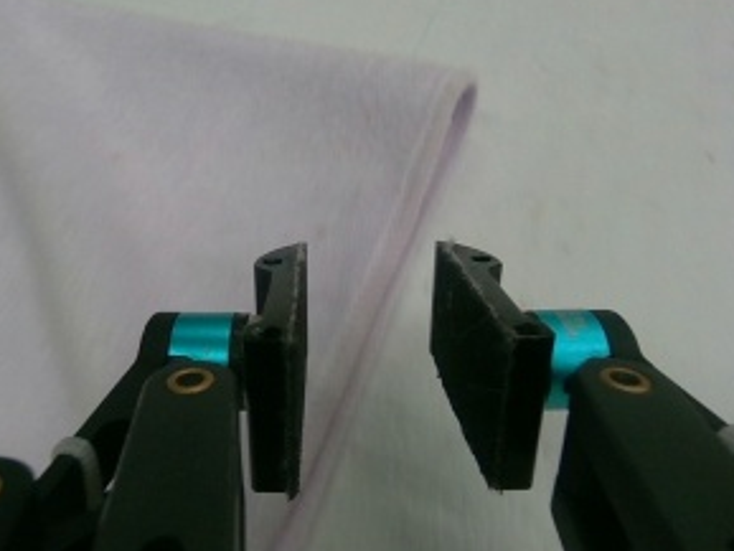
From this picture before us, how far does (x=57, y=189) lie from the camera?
16.5 centimetres

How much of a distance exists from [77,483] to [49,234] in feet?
0.386

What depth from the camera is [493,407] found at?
79 millimetres

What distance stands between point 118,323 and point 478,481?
96mm

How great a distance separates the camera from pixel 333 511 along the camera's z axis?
0.381 ft

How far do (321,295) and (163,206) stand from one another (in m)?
0.058

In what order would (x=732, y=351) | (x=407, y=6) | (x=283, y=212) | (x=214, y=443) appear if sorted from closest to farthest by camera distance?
(x=214, y=443) < (x=732, y=351) < (x=283, y=212) < (x=407, y=6)

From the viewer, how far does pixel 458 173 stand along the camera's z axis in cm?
16.6

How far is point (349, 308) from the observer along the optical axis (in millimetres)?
142

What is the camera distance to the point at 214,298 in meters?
0.143

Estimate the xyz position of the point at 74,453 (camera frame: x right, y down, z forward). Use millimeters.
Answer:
(-35, 22, 63)

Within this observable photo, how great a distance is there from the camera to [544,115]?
0.585 feet

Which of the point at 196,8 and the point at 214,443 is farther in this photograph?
the point at 196,8

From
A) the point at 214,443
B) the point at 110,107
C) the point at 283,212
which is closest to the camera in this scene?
the point at 214,443

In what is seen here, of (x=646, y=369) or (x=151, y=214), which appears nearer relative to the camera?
(x=646, y=369)

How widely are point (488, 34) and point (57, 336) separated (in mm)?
173

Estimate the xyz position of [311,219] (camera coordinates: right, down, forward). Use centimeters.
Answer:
(-1.6, -1.6, 15.7)

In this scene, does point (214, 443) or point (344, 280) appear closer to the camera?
point (214, 443)

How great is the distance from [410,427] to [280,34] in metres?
0.153

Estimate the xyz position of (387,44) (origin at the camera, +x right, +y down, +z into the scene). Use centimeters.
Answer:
(0.7, -8.3, 19.9)

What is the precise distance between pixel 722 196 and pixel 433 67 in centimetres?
9.5

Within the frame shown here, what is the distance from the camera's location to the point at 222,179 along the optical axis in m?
0.166

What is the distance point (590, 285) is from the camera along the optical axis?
0.478 feet
